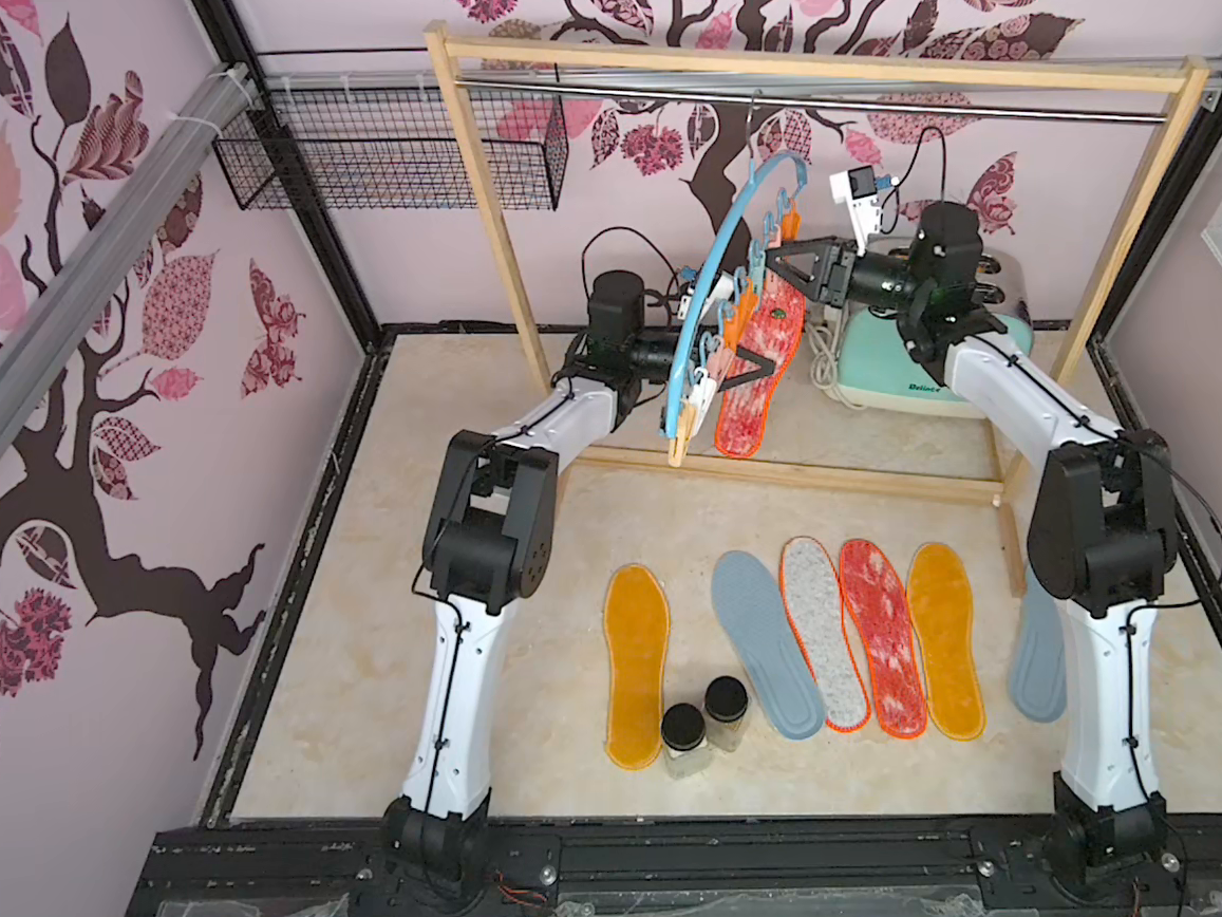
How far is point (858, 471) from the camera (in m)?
1.063
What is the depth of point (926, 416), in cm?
112.2
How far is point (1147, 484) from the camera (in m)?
0.585
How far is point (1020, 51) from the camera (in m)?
0.943
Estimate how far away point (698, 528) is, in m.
1.012
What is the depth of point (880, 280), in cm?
81.0
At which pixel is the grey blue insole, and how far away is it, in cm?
(745, 586), 95.4 cm
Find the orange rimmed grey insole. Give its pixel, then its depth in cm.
(808, 575), 95.6 cm
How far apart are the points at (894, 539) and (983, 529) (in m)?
0.122
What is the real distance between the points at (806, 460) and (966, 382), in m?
0.379
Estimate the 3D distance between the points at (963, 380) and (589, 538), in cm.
52.2
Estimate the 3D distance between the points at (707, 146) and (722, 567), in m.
0.565
